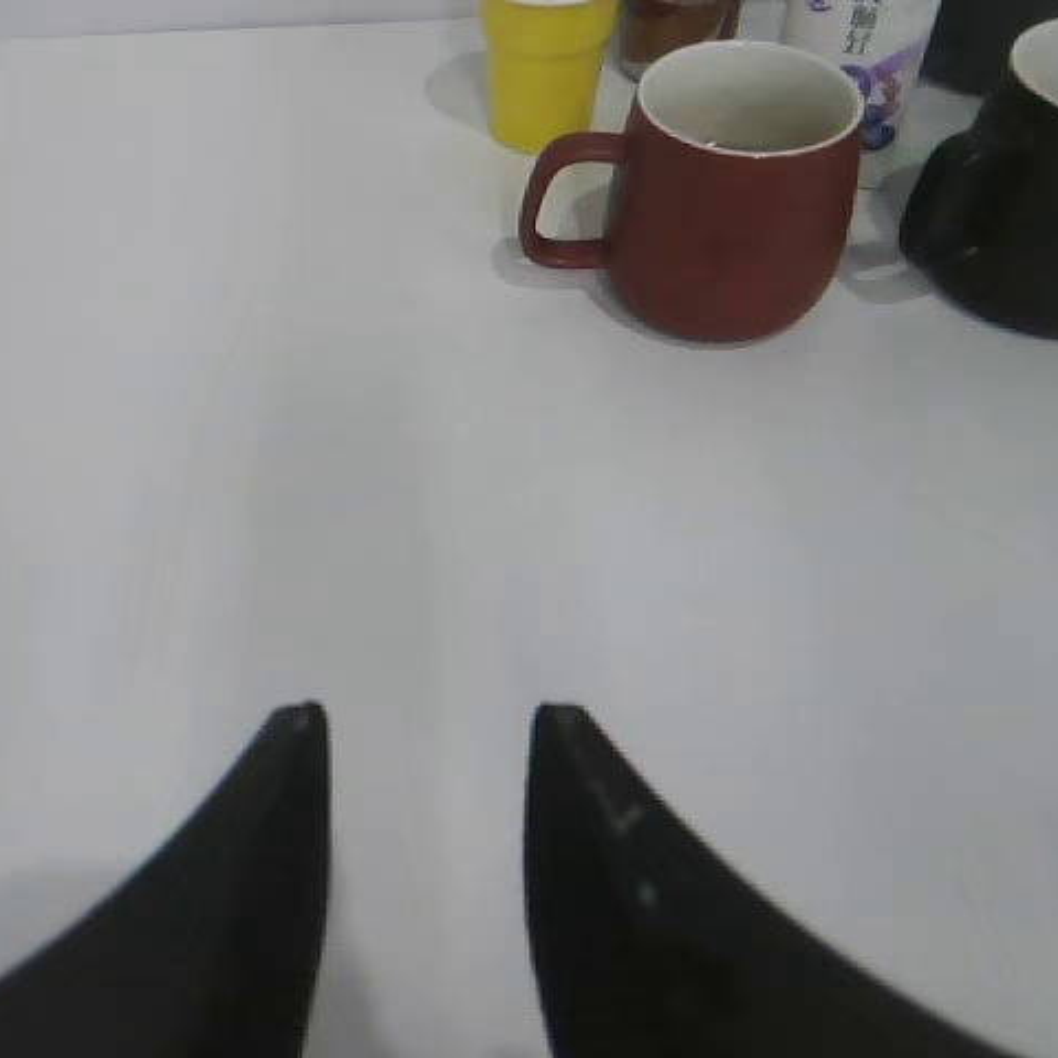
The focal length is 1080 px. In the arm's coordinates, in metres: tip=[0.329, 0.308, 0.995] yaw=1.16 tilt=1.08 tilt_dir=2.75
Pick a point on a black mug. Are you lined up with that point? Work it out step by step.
Black mug: pixel (1037, 186)
Going straight down, the gripper lands: below the picture
Error right in the picture ≈ 0.211 m
Error up in the picture ≈ 0.277 m
Picture right, in the arm's axes = (cos(yaw), sin(yaw)) = (cos(1.16), sin(1.16)) = (0.399, 0.917)
Picture up, in the arm's axes = (-sin(yaw), cos(yaw)) = (-0.917, 0.399)
Move = error right × picture right + error up × picture up = 0.211 × (0.399, 0.917) + 0.277 × (-0.917, 0.399) = (-0.170, 0.304) m
New position = tip + move = (0.329, 0.308) + (-0.170, 0.304) = (0.159, 0.612) m
Length of the move = √((-0.170)² + 0.304²) = 0.348 m
Lined up (within 0.02 m)? 0.348 ≥ 0.02, so no
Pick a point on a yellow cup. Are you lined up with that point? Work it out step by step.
Yellow cup: pixel (547, 67)
Going straight down, the gripper lands: below the picture
Error right in the picture ≈ 0.055 m
Error up in the picture ≈ 0.398 m
Picture right, in the arm's axes = (cos(yaw), sin(yaw)) = (cos(1.16), sin(1.16)) = (0.399, 0.917)
Picture up, in the arm's axes = (-sin(yaw), cos(yaw)) = (-0.917, 0.399)
Move = error right × picture right + error up × picture up = 0.055 × (0.399, 0.917) + 0.398 × (-0.917, 0.399) = (-0.343, 0.209) m
New position = tip + move = (0.329, 0.308) + (-0.343, 0.209) = (-0.014, 0.517) m
Length of the move = √((-0.343)² + 0.209²) = 0.402 m
Lined up (within 0.02 m)? 0.402 ≥ 0.02, so no
